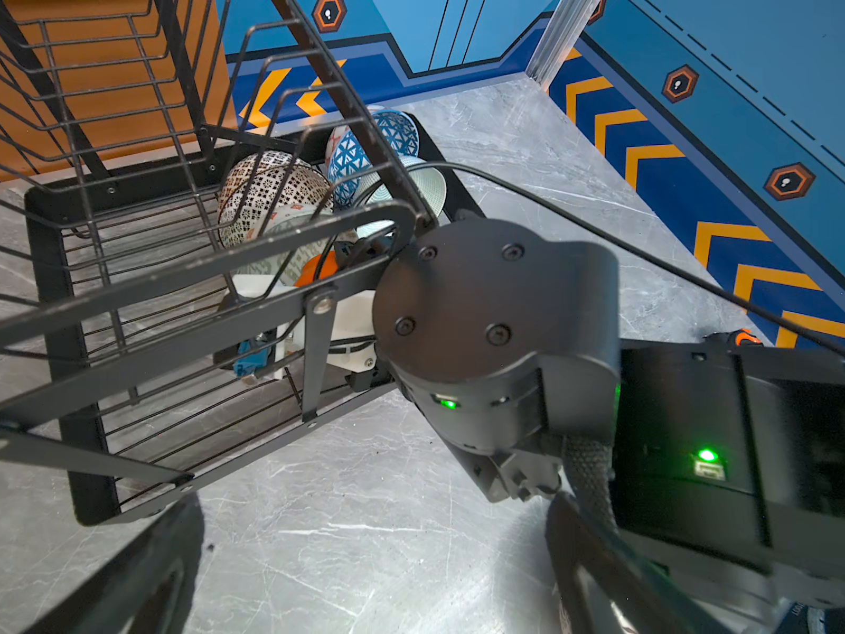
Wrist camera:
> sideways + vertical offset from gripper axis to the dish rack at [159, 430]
left by 188 mm, then down by 140 mm
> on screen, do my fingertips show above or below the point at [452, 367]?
below
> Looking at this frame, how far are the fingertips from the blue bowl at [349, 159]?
approx. 341 mm
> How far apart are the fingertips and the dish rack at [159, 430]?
approx. 293 mm
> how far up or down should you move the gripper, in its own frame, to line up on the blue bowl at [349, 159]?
up by 53 mm
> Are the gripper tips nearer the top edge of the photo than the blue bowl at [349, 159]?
no
